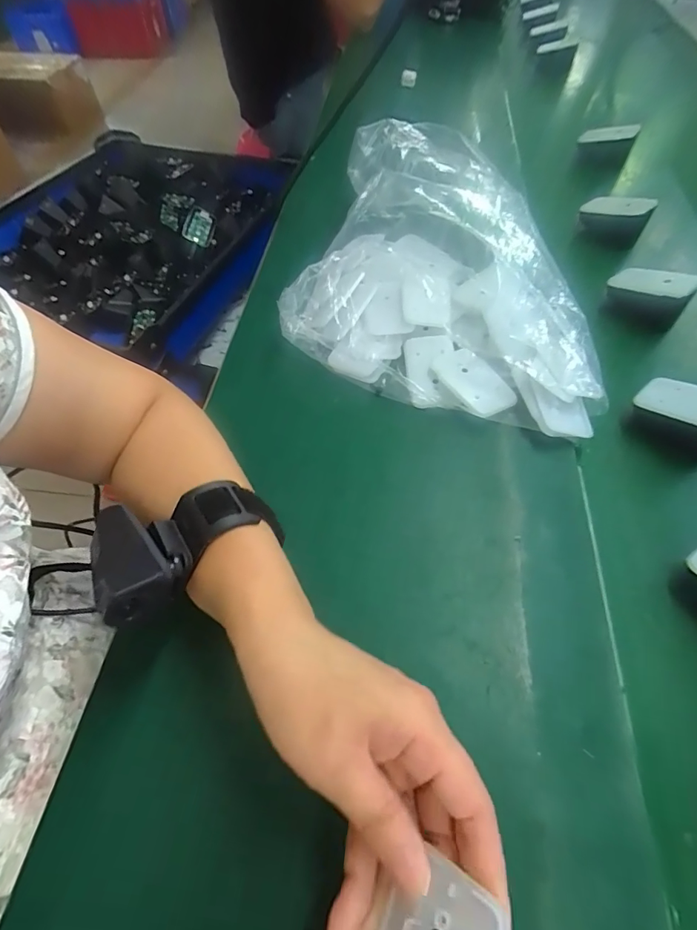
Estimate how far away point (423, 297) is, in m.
0.353
